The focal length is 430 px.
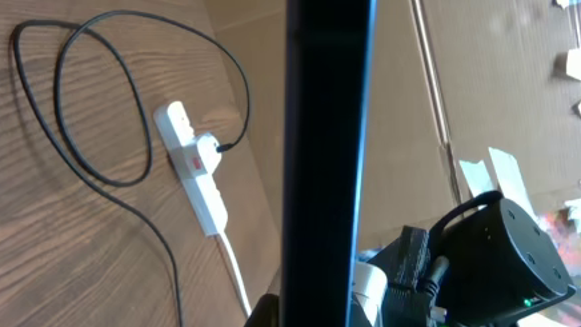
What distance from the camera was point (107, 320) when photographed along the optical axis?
0.41 m

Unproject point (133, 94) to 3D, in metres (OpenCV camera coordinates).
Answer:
(-0.204, -0.090, 0.565)

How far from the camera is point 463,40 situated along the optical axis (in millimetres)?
914

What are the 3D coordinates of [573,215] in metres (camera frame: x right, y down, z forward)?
(0.656, 0.120, 0.992)

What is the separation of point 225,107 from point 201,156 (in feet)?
1.12

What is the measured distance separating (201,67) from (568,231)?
90.9 cm

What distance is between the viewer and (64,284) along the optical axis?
36.8 cm

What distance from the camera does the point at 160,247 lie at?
21.01 inches

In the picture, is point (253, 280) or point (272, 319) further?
point (253, 280)

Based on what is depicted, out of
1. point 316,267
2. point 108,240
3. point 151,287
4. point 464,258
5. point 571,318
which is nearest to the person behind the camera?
point 316,267

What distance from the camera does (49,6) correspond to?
44.2 cm

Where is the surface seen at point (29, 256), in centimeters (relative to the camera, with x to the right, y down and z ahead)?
(-20.6, 7.4, 34.0)

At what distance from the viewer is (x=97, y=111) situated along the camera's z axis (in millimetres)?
479

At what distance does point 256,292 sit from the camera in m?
0.82

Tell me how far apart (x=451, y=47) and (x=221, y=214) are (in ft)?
1.99

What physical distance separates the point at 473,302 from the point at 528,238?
46 millimetres

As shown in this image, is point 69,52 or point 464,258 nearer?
point 464,258

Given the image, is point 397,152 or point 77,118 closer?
point 77,118

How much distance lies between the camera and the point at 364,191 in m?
1.04

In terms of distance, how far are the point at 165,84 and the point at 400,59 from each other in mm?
522

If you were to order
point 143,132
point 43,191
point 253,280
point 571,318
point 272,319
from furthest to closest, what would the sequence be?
1. point 571,318
2. point 253,280
3. point 143,132
4. point 43,191
5. point 272,319

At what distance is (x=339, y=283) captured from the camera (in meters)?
0.06

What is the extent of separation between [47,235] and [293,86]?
379mm
